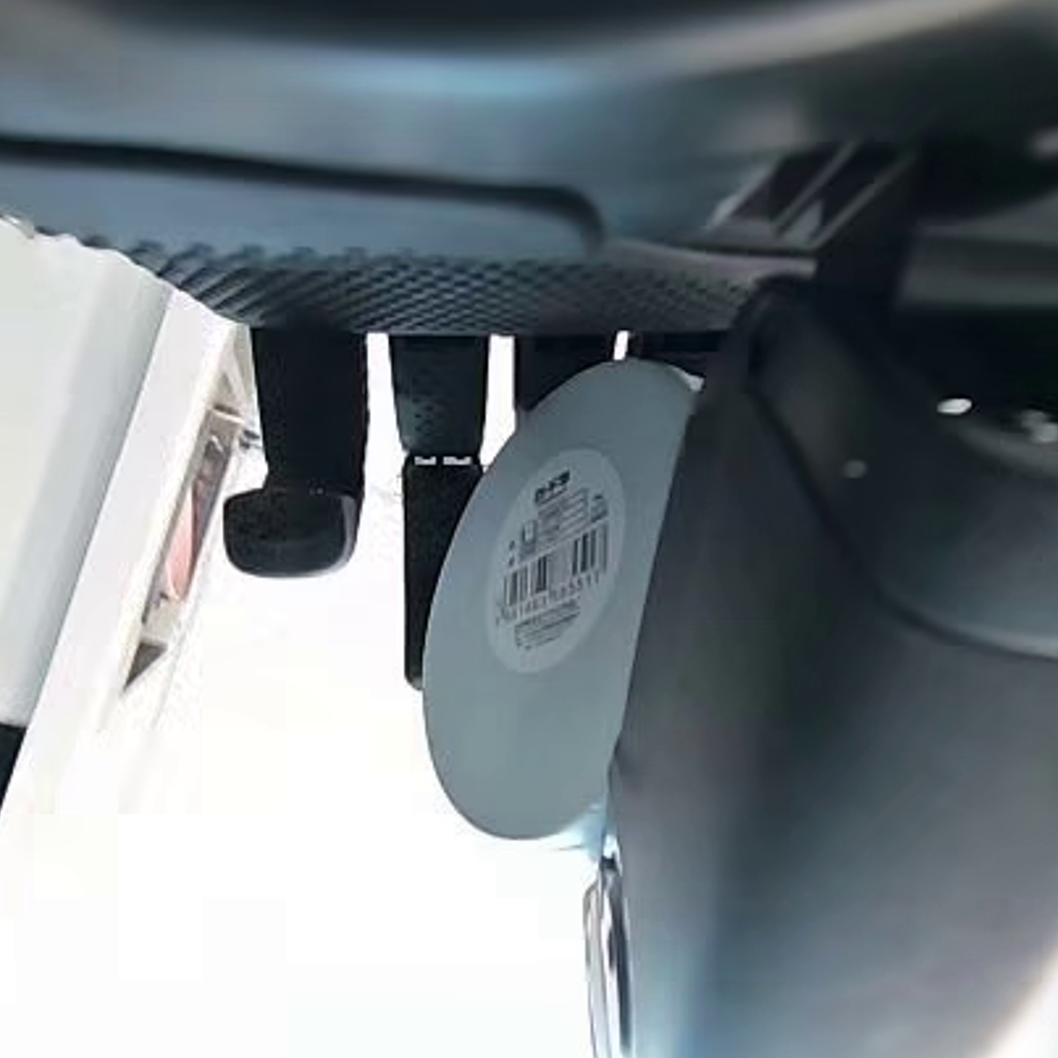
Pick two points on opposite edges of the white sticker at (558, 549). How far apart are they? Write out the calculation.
Actual span ≈ 3.1 cm
Edge pixels: (523, 670), (589, 448)
Span in the image = sqrt((589 - 523)^2 + (670 - 448)^2) = 232 px
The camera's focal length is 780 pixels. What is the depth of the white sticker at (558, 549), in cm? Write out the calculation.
Distance = focal length * actual span / span in the image = 780 * 3.1 / 232 = 10.4 cm
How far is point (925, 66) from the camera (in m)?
0.04
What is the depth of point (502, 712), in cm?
10.5
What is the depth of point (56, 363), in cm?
64.6
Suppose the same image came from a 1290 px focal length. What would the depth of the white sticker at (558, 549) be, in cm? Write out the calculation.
Distance = focal length * actual span / span in the image = 1290 * 3.1 / 232 = 17.2 cm
